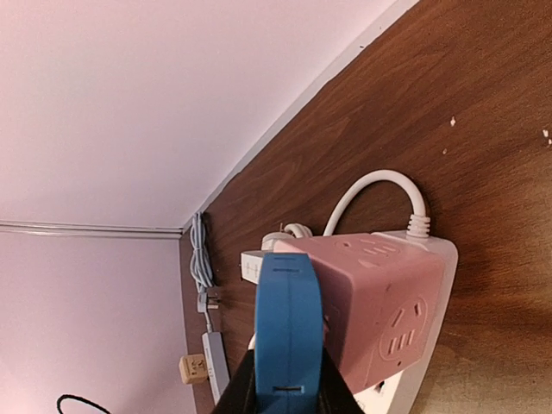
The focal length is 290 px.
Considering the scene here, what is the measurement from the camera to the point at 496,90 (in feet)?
0.400

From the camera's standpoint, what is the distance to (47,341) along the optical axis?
0.602 m

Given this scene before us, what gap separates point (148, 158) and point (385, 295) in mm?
412

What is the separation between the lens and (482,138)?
132 mm

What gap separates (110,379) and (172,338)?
24.4 cm

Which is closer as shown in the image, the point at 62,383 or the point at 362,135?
the point at 362,135

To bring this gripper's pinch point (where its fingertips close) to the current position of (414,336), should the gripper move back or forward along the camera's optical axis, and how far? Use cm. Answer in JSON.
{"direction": "forward", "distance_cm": 2.3}

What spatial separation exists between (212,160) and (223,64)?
0.693ft

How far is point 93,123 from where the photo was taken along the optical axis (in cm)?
30.7

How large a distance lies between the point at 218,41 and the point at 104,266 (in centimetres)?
78.7

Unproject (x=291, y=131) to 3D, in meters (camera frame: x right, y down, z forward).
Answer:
(0.013, -0.080, 0.312)

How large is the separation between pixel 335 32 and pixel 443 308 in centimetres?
23.1

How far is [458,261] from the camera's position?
0.470 feet

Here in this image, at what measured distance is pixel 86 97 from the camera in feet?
0.853

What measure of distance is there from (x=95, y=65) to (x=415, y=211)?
0.298m

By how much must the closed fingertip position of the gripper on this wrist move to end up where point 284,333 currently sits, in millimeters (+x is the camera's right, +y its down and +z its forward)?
(-1, -23, -24)

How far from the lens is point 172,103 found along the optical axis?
0.303 meters

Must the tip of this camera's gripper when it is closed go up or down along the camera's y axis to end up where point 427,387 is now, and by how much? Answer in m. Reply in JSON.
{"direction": "down", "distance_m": 0.062}

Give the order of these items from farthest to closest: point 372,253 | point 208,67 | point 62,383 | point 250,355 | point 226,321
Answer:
point 62,383 > point 226,321 > point 208,67 > point 372,253 > point 250,355

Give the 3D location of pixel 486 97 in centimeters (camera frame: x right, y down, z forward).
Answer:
(11.5, -6.1, 12.8)

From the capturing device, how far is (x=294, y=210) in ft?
0.979

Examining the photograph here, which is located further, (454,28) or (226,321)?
(226,321)

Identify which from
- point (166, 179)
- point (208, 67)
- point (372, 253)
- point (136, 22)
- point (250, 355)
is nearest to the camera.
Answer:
point (250, 355)

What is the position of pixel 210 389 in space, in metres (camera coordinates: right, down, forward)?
(-0.159, 0.417, 0.560)

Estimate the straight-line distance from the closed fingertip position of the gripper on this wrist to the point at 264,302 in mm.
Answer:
35

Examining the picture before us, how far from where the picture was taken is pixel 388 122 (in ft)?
0.639

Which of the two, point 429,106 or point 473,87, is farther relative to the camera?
point 429,106
